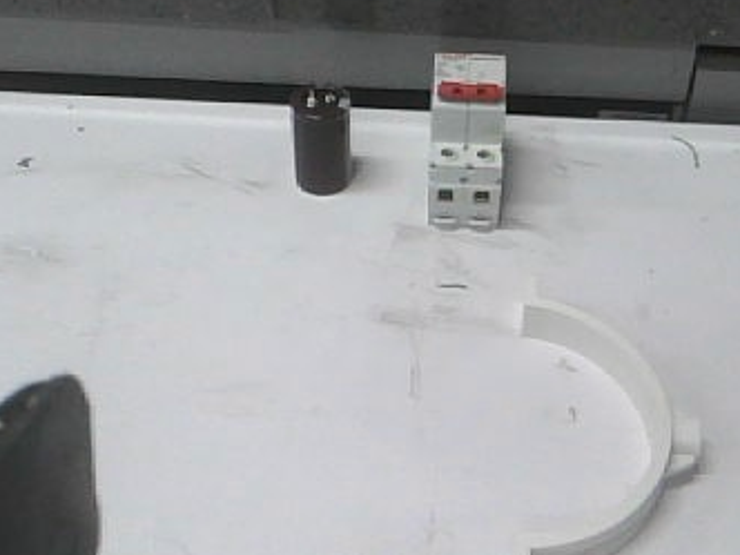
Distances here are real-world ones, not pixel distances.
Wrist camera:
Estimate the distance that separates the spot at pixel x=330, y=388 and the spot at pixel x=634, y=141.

23.0 centimetres

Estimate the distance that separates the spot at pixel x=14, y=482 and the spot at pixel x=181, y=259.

43.6 centimetres

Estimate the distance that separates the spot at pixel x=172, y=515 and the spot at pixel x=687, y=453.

20.1 centimetres

